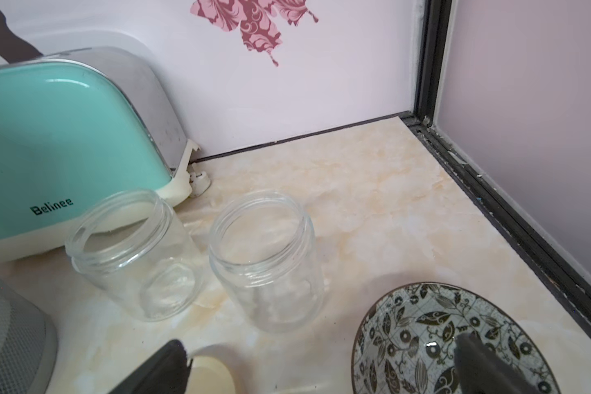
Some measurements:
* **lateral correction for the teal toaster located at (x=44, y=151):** left
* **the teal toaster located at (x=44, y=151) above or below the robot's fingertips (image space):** above
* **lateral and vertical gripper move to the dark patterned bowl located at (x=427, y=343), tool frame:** 9 centimeters to the right, 11 centimeters down
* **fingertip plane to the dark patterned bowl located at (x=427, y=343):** 9 centimeters
